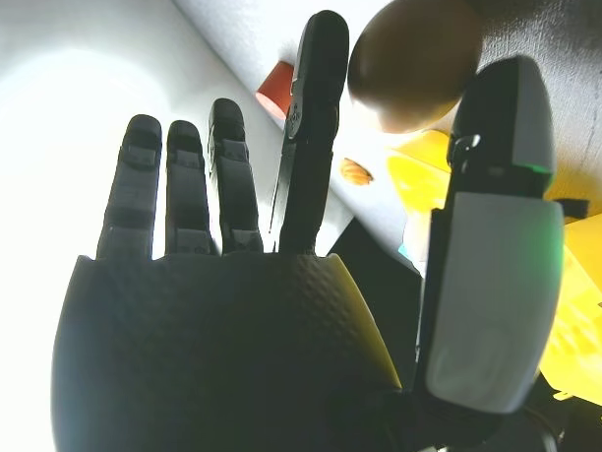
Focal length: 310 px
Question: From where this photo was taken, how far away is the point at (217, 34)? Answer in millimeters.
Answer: 274mm.

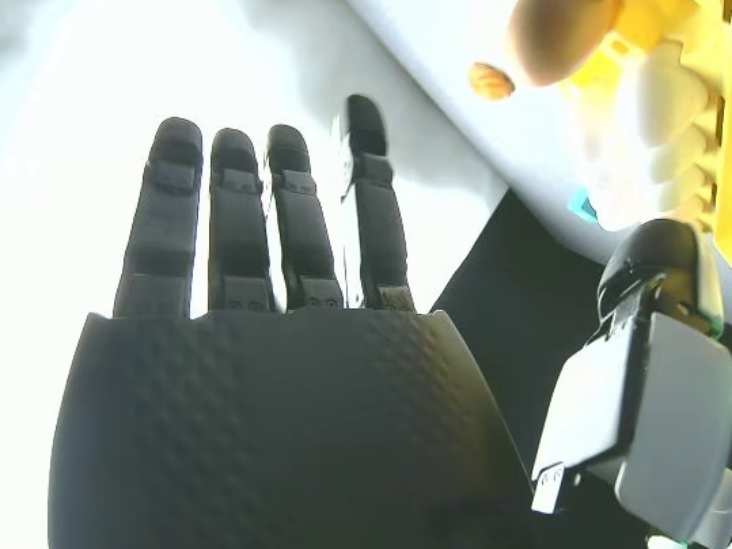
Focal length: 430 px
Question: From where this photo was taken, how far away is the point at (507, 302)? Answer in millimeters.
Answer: 740mm.

